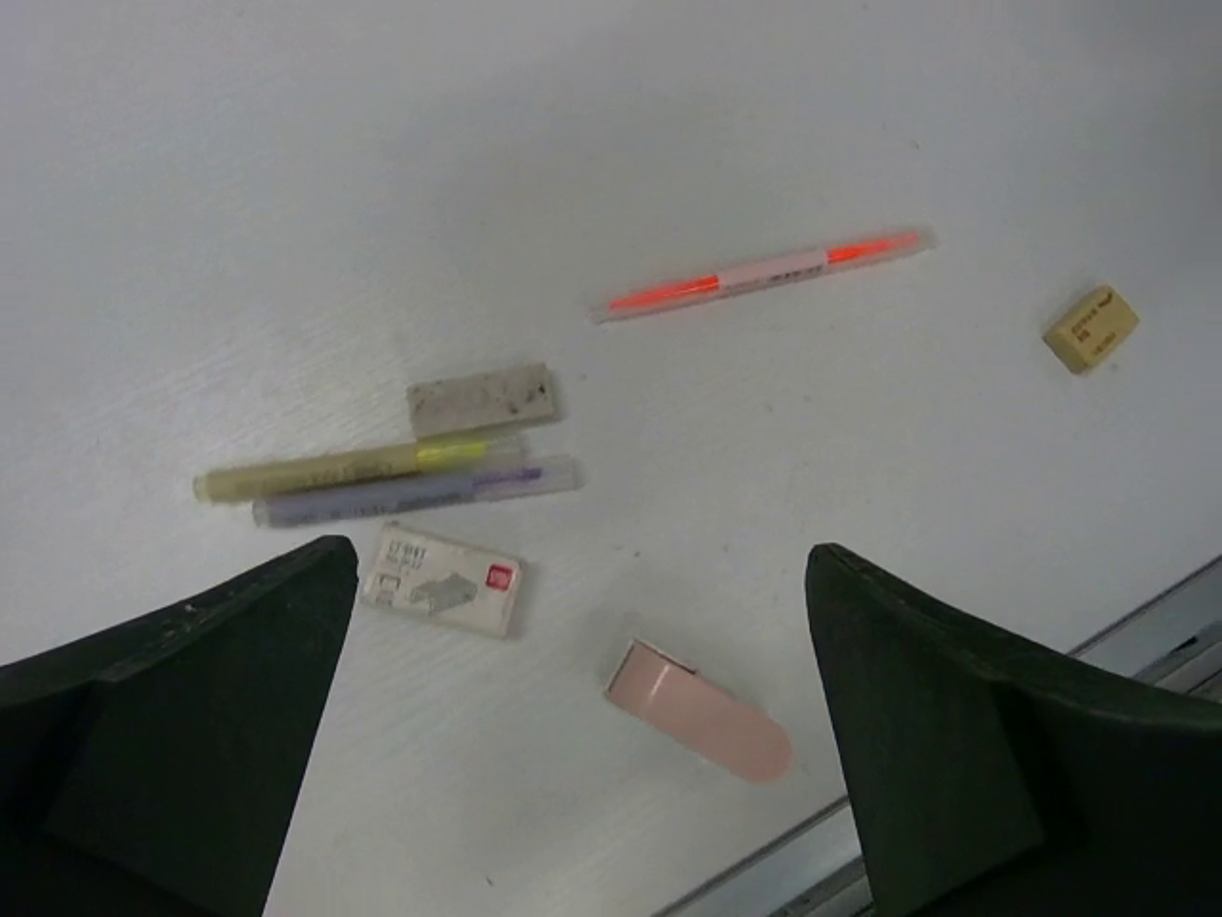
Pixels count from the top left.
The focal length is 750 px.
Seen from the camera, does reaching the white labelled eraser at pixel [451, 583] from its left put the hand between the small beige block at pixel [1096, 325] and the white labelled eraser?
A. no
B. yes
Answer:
A
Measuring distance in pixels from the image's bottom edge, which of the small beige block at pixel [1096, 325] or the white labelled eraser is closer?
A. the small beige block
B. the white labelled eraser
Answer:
B
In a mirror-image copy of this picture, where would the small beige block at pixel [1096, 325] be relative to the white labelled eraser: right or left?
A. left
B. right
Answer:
A
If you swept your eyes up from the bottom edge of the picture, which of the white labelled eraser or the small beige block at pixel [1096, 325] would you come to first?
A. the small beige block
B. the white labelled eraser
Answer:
B
